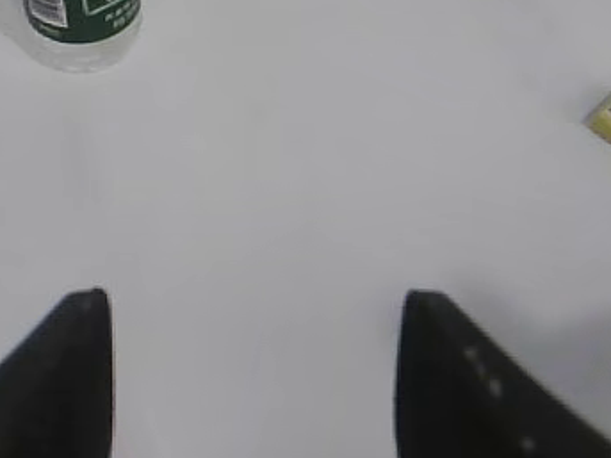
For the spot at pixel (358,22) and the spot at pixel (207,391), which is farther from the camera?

The spot at pixel (358,22).

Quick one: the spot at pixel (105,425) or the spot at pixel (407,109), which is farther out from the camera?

The spot at pixel (407,109).

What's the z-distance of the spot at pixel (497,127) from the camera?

44.4 centimeters.

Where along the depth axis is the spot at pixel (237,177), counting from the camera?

41.3 centimeters.

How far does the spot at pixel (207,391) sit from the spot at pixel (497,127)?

19.7 centimeters.

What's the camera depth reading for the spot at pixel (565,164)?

43.6 centimeters.

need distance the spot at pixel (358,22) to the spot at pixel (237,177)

12.4 centimeters.

